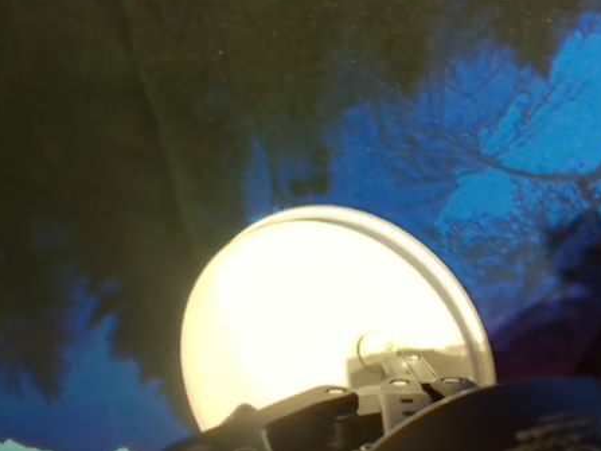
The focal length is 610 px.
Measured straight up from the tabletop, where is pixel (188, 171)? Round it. Measured up from the tabletop, pixel (188, 171) is at 0 centimeters.
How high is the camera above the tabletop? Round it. The camera is 24 centimeters above the tabletop.
